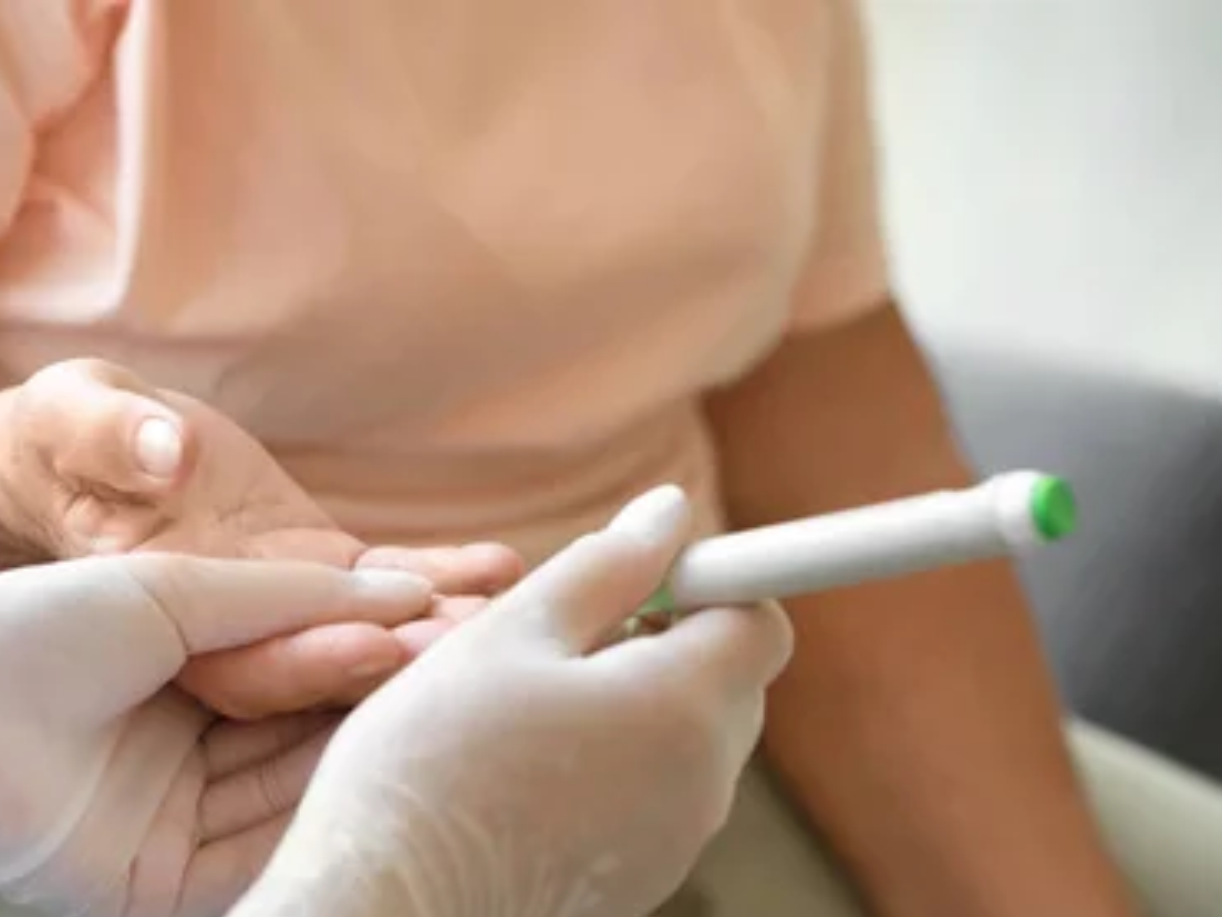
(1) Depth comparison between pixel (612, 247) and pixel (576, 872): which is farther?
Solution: pixel (612, 247)
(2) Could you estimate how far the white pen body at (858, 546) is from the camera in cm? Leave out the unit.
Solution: 72.3
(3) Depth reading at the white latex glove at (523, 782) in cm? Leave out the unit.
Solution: 73.1
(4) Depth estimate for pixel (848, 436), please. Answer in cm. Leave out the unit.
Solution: 104.8
